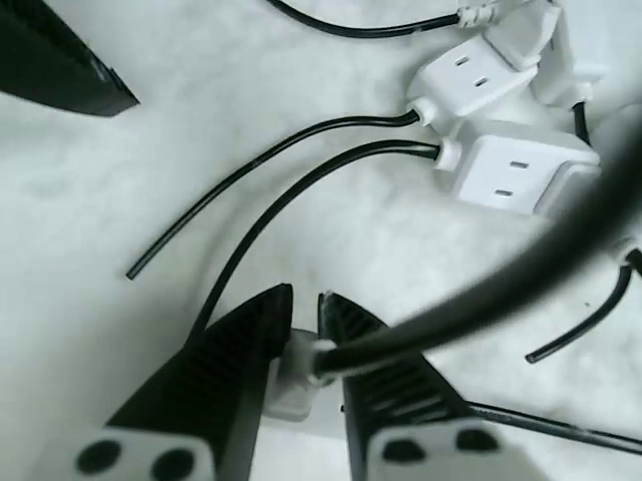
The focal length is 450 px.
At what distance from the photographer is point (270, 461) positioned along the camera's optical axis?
5.64 inches

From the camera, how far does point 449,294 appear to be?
0.173m

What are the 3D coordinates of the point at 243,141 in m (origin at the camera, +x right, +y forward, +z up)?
(-0.029, 0.181, 0.037)

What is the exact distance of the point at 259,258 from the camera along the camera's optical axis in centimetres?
16.5

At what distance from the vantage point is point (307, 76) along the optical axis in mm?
199

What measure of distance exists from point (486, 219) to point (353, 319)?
9.3 centimetres

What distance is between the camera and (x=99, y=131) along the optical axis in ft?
0.562

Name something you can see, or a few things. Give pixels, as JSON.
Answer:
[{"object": "white two-prong plug", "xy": [293, 379]}]

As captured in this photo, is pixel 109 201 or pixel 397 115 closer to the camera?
pixel 109 201

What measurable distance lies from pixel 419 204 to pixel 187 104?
0.102 m

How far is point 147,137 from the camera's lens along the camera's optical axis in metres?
0.174

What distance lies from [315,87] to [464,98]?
0.207 ft

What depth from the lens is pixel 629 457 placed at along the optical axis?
16.0 cm

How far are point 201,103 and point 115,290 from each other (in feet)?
0.264

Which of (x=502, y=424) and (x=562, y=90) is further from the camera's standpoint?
(x=562, y=90)

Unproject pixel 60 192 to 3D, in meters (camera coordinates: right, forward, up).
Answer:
(-0.090, 0.161, 0.015)

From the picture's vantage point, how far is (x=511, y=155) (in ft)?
0.582

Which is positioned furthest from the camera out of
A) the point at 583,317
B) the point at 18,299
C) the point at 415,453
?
the point at 583,317
